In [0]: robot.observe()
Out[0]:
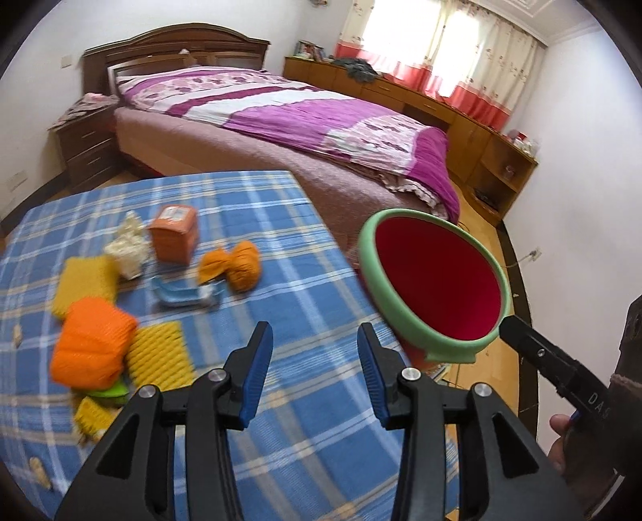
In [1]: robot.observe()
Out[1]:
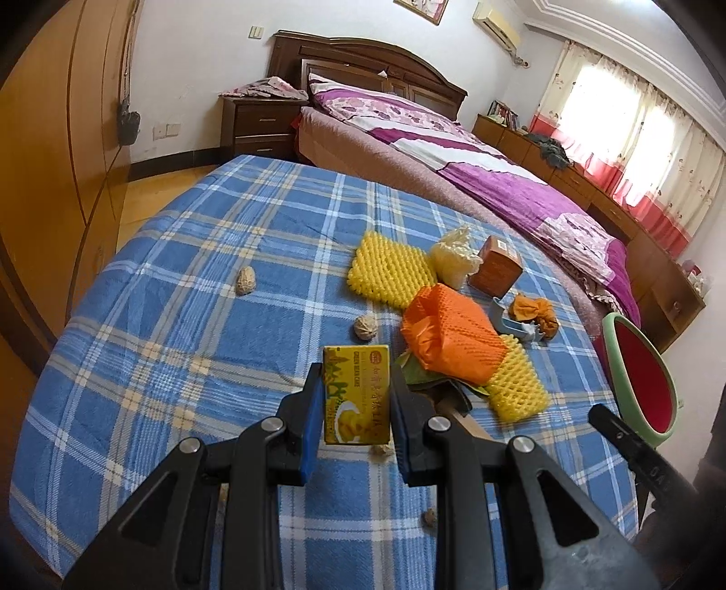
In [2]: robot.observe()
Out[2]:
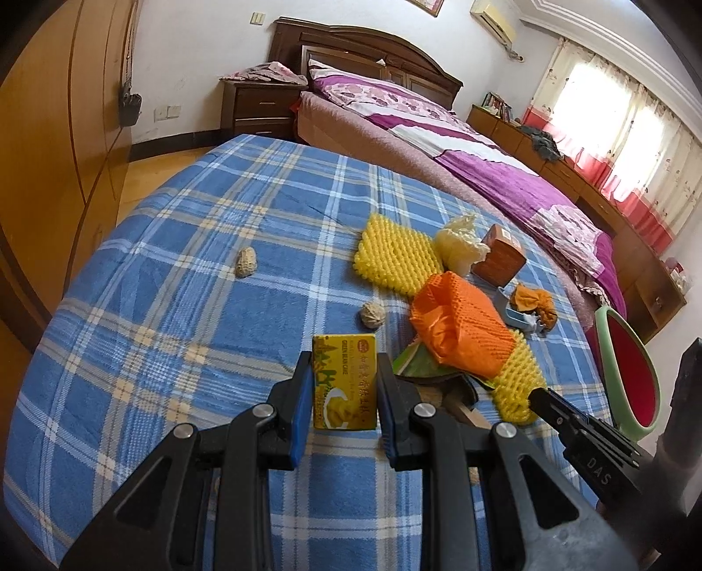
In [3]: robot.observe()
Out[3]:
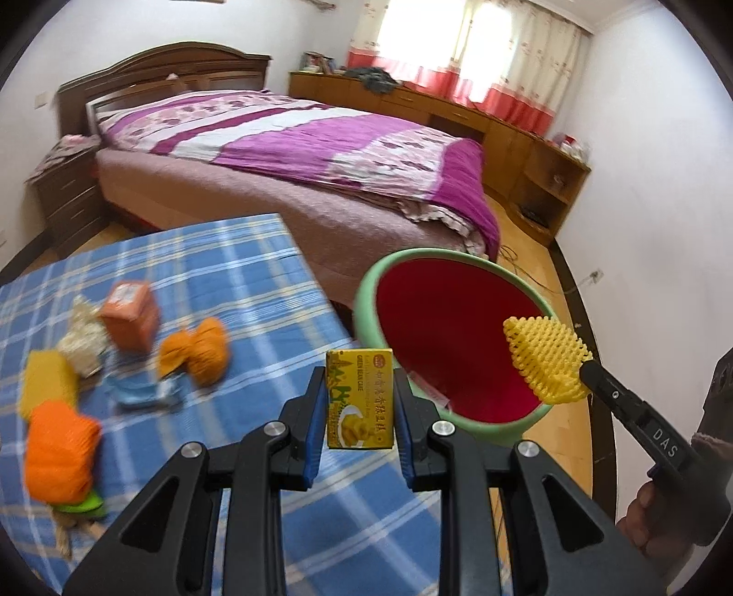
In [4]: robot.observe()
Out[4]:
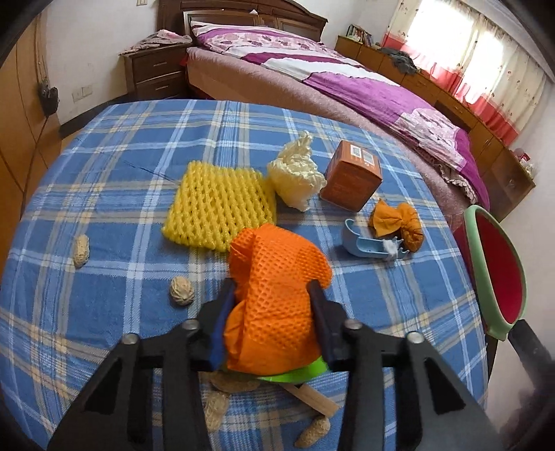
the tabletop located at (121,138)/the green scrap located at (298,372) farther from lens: the tabletop
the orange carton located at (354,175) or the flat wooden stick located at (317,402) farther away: the orange carton
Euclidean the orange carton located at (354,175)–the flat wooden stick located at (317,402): 18 cm
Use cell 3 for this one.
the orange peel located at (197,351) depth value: 19 cm
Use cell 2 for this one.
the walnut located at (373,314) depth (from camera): 18 cm
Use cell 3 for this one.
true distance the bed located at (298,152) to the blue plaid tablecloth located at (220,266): 60 cm
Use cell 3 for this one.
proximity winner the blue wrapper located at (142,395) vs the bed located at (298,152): the blue wrapper
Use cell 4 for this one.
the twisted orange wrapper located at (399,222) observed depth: 19 cm
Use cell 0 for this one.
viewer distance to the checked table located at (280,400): 18 cm
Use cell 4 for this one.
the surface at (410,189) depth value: 27 cm
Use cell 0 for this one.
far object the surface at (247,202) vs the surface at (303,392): the surface at (247,202)
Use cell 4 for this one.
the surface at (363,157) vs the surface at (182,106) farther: the surface at (182,106)
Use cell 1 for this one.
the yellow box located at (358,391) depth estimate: 10 cm
